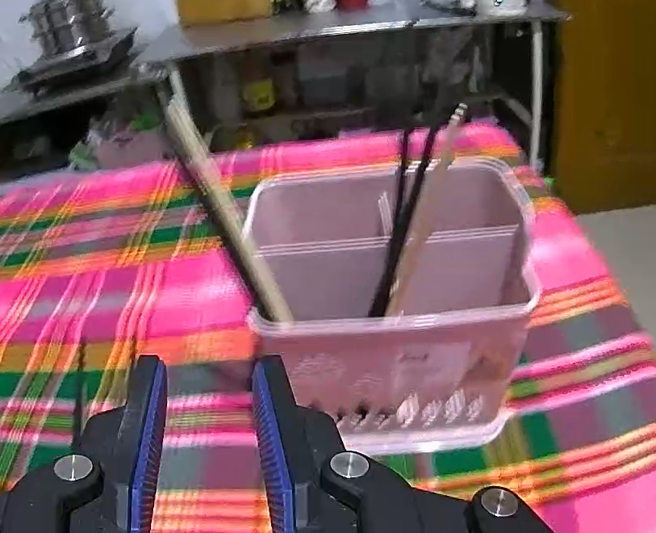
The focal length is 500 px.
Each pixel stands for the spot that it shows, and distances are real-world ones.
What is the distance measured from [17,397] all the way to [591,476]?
425 millimetres

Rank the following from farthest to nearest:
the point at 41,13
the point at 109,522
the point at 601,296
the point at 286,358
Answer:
the point at 41,13 → the point at 601,296 → the point at 286,358 → the point at 109,522

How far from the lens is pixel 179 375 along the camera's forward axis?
353mm

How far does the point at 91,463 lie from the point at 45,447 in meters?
0.296

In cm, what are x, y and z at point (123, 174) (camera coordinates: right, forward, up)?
(-29.0, 65.9, 13.3)

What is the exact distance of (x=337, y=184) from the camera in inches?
11.54

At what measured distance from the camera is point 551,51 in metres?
1.311

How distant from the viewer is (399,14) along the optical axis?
4.005 feet

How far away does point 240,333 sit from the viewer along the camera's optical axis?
0.385 metres

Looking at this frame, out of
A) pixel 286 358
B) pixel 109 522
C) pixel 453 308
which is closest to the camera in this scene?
pixel 109 522

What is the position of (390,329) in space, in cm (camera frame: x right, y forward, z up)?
(3.0, 23.3, -3.0)

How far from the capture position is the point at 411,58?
1.504m

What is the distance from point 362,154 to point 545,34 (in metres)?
1.076

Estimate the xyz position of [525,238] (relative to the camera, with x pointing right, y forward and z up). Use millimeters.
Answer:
(104, 245, 13)

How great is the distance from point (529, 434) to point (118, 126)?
1.318 m

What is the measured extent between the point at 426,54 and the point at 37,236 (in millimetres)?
1341

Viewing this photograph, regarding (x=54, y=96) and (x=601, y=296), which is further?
(x=54, y=96)

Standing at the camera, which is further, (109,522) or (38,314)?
(38,314)

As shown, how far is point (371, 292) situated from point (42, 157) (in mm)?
1456

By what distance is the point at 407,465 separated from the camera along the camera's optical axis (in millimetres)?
284

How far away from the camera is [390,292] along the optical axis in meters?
0.263

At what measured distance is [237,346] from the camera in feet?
1.223

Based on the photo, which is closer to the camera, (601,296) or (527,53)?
(601,296)
